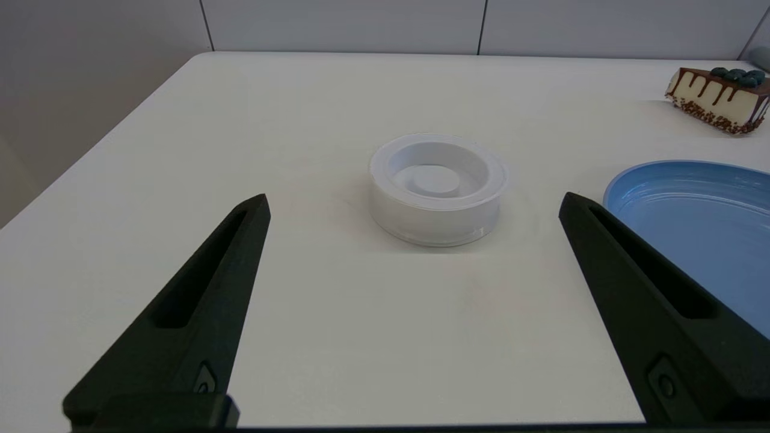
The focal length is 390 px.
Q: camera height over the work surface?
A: about 7.7in
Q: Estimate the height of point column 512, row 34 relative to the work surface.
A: about 1.1in
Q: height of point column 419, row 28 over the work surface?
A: about 1.4in
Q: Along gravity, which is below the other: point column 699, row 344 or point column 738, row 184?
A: point column 738, row 184
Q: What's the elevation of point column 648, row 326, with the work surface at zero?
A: about 5.0in
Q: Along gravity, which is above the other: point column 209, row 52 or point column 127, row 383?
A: point column 127, row 383
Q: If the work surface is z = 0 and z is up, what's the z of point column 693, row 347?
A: about 5.3in
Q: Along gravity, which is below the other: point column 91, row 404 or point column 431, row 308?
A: point column 431, row 308
